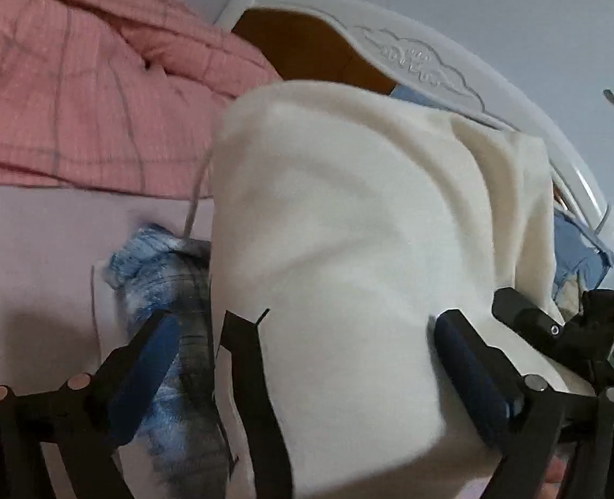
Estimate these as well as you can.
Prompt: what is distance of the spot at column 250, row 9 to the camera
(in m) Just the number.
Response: 0.962

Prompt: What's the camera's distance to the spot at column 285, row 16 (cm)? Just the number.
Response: 90.4

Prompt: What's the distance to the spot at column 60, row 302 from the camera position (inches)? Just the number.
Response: 8.4

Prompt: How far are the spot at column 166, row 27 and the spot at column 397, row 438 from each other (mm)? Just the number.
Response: 610

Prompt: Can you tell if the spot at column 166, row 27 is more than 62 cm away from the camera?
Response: No.

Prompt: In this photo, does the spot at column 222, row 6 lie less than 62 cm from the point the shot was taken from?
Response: No.

